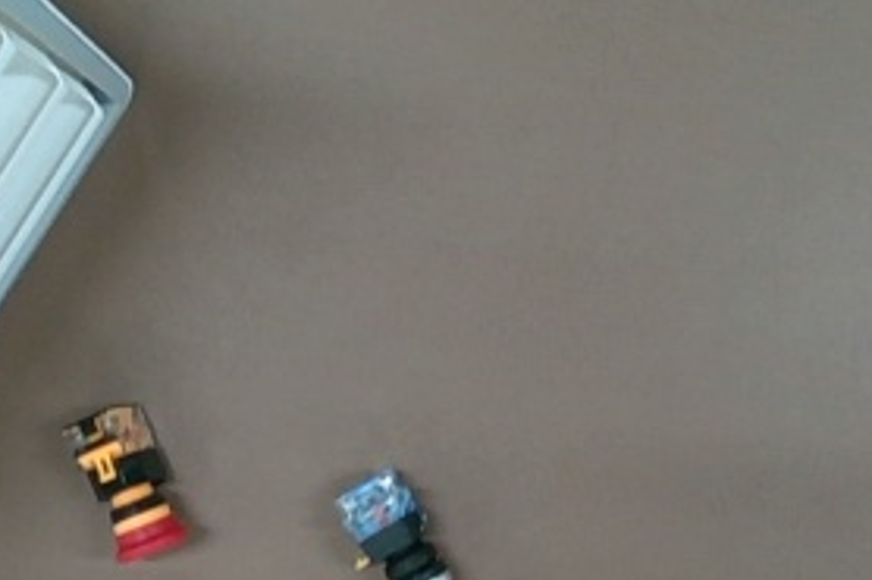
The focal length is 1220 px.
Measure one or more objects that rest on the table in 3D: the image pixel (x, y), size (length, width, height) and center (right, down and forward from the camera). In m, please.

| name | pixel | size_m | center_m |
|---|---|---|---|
| small toy figure | [117, 449] | [0.075, 0.035, 0.035] | [-0.153, 0.096, 0.599] |

